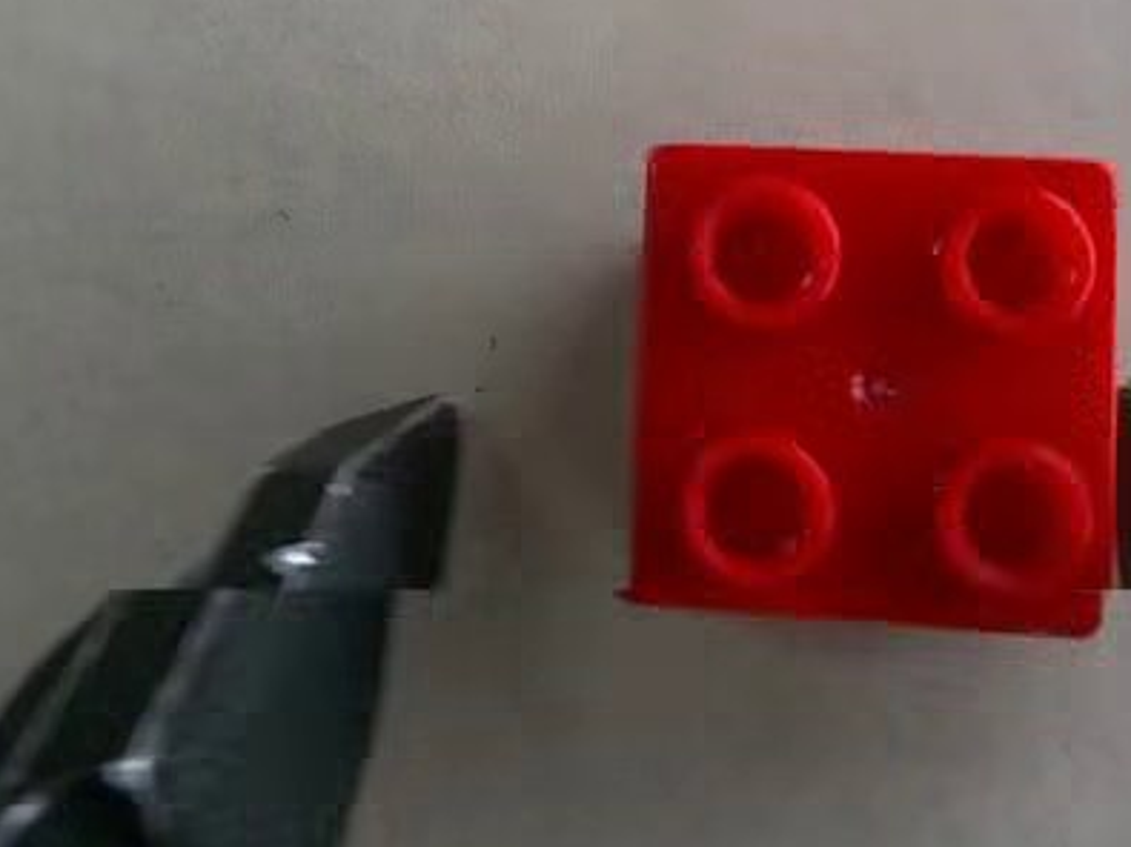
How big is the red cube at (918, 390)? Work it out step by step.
Actual size ≈ 3.6 cm
Opposite edges: (640, 379), (1112, 399)
Apparent size = √((1112 − 640)² + (399 − 379)²) = 472 px
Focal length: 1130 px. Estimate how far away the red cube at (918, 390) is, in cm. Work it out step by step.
Depth = focal length × actual size ÷ apparent size = 1130 × 3.6 ÷ 472 = 8.6 cm
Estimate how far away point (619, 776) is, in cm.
10.0
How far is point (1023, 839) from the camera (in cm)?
10.0
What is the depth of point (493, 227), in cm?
11.2
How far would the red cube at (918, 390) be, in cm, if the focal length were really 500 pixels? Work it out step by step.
Depth = focal length × actual size ÷ apparent size = 500 × 3.6 ÷ 472 = 3.8 cm
